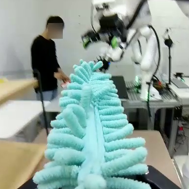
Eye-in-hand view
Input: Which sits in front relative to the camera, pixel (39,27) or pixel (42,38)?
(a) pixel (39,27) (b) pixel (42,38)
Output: b
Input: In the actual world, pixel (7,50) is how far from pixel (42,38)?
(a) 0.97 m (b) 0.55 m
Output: b
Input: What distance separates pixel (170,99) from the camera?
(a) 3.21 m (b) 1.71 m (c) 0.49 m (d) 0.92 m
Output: b
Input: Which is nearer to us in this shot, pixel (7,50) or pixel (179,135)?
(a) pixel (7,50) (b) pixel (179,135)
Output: a
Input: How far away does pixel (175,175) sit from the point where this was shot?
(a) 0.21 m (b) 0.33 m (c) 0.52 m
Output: c
